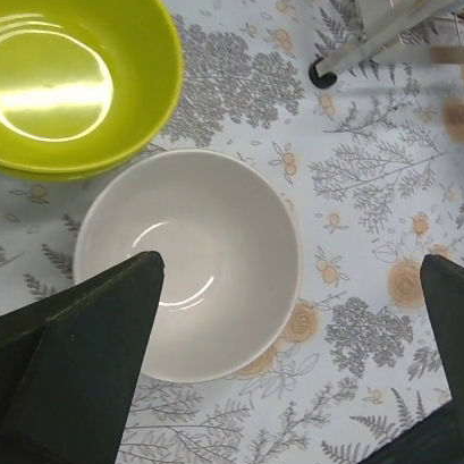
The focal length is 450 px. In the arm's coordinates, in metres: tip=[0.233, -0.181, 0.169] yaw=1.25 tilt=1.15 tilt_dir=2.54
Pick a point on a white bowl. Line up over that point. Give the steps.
White bowl: pixel (192, 205)
Where the gripper would land: (166, 278)
Error right in the image ≈ 0.010 m
Error up in the image ≈ 0.045 m
Image right, in the arm's axes = (cos(yaw), sin(yaw)) = (cos(1.25), sin(1.25)) = (0.315, 0.949)
Image up, in the arm's axes = (-sin(yaw), cos(yaw)) = (-0.949, 0.315)
Move = error right × image right + error up × image up = 0.010 × (0.315, 0.949) + 0.045 × (-0.949, 0.315) = (-0.040, 0.024) m
Goal = tip + move = (0.233, -0.181) + (-0.040, 0.024) = (0.193, -0.157) m
Length of the move = √((-0.040)² + 0.024²) = 0.047 m
Lined up already (within 0.02 m)? 0.047 ≥ 0.02, so no
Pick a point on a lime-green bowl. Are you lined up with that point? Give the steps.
Lime-green bowl: pixel (62, 53)
Where the gripper would land: (166, 278)
Error right in the image ≈ -0.071 m
Error up in the image ≈ 0.110 m
Image right, in the arm's axes = (cos(yaw), sin(yaw)) = (cos(1.25), sin(1.25)) = (0.315, 0.949)
Image up, in the arm's axes = (-sin(yaw), cos(yaw)) = (-0.949, 0.315)
Move = error right × image right + error up × image up = -0.071 × (0.315, 0.949) + 0.110 × (-0.949, 0.315) = (-0.127, -0.033) m
Goal = tip + move = (0.233, -0.181) + (-0.127, -0.033) = (0.106, -0.214) m
Length of the move = √((-0.127)² + (-0.033)²) = 0.131 m
Lined up (within 0.02 m)? 0.131 ≥ 0.02, so no
